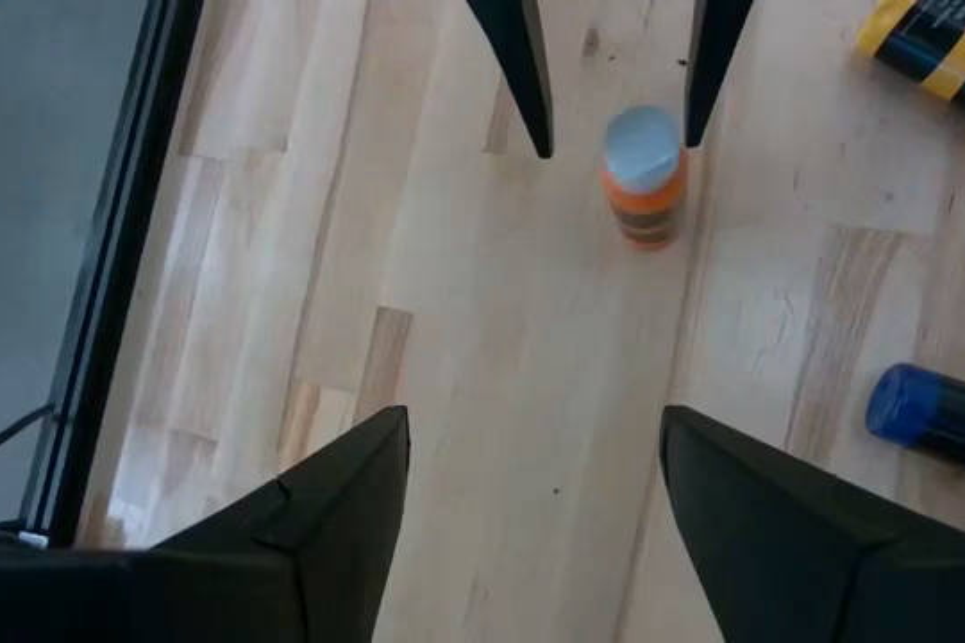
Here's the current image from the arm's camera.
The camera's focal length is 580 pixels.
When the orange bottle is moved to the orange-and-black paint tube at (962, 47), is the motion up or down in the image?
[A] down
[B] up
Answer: B
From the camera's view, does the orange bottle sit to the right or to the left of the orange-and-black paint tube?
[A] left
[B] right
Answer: A
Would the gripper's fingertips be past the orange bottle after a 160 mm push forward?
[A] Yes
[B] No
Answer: A
